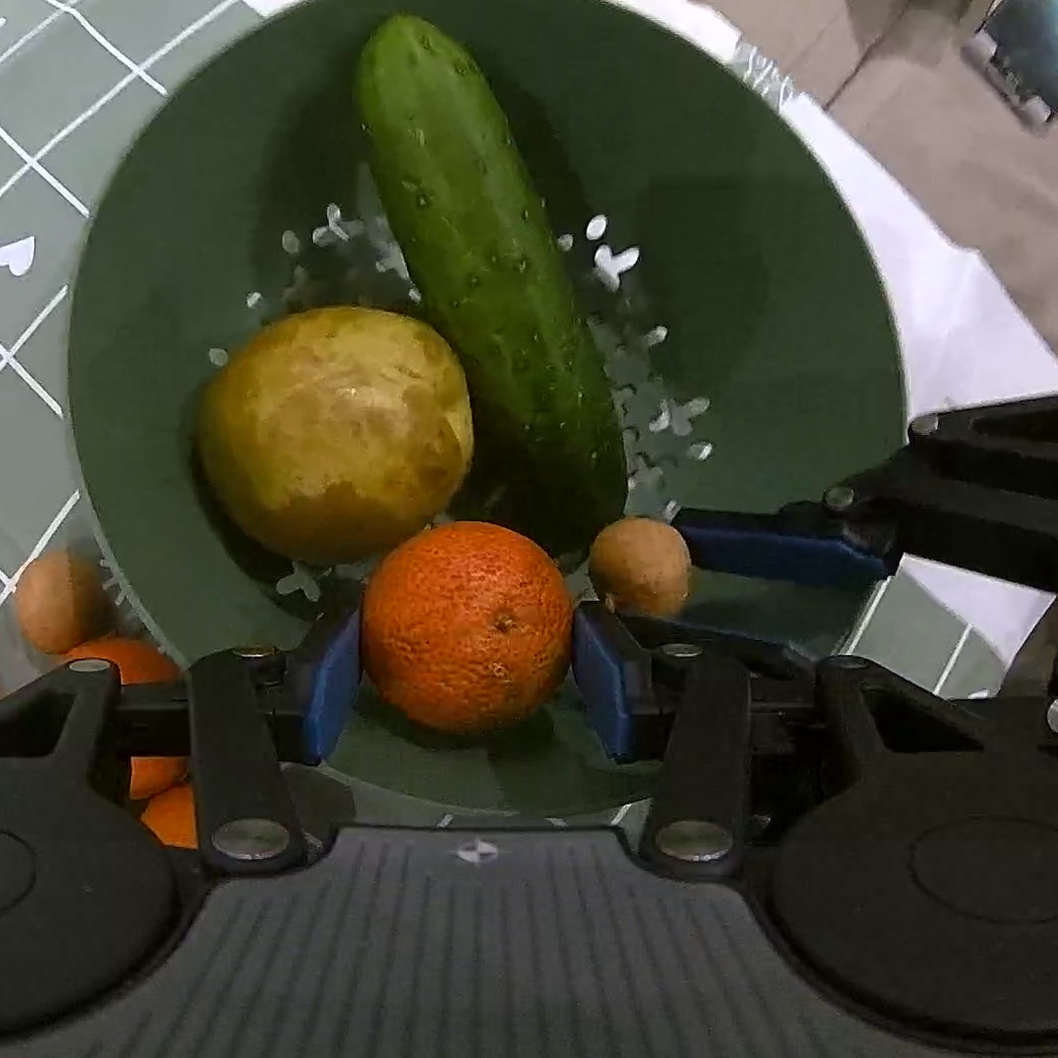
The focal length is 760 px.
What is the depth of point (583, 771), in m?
0.145
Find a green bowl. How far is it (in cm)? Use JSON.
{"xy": [749, 324], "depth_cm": 21.3}
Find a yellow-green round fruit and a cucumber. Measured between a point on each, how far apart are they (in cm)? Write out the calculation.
Yellow-green round fruit: pixel (333, 429), depth ≈ 15.5 cm
Cucumber: pixel (462, 206), depth ≈ 16.8 cm
Offset across the image ≈ 5.8 cm
Depth offset = 16.8 − 15.5 = 1.3 cm
Distance = √(offset across the image² + depth offset²) = √(5.8² + 1.3²) = 5.9 cm
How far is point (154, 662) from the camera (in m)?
0.171
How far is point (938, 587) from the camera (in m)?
0.255
